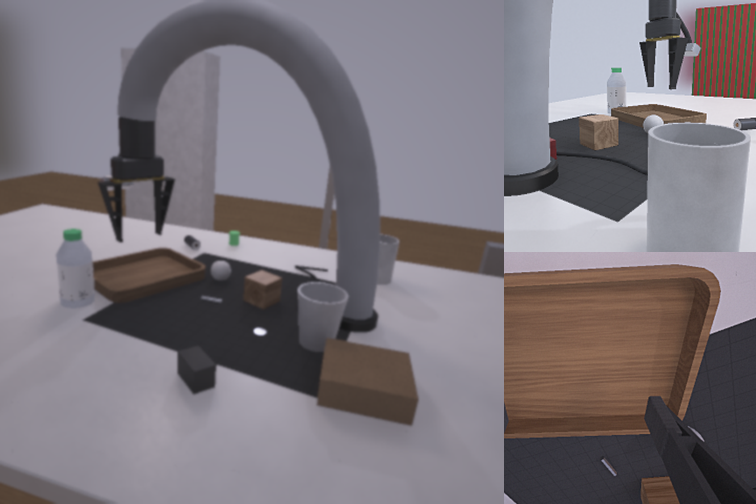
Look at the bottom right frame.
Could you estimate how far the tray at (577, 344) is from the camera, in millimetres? Depth: 171 millimetres.
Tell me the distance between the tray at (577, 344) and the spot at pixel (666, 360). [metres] ~0.089 metres
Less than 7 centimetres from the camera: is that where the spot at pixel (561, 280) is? No
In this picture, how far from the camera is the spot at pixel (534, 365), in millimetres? The camera is 172 millimetres from the spot at pixel (534, 365).
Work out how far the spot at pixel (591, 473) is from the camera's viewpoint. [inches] Estimated at 11.8 inches.
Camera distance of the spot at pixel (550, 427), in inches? I'd estimate 8.1 inches.
